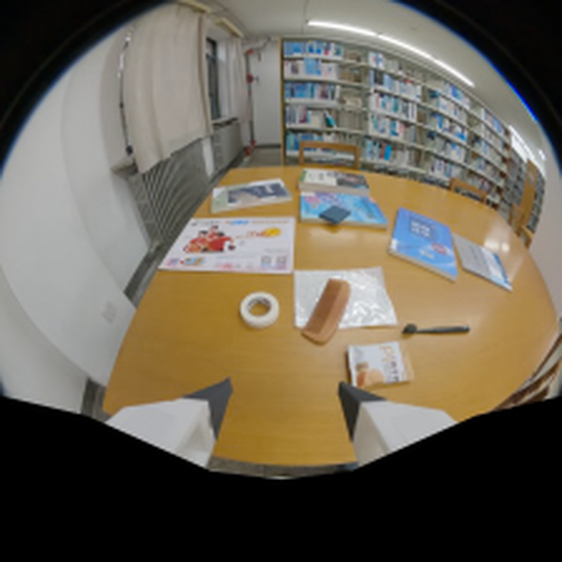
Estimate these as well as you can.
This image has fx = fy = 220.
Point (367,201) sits 65.9 centimetres from the camera.
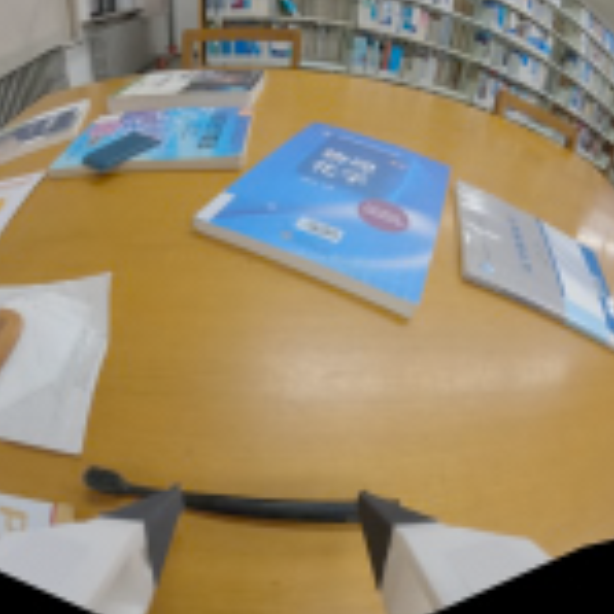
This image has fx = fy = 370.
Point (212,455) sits 19.1 centimetres from the camera.
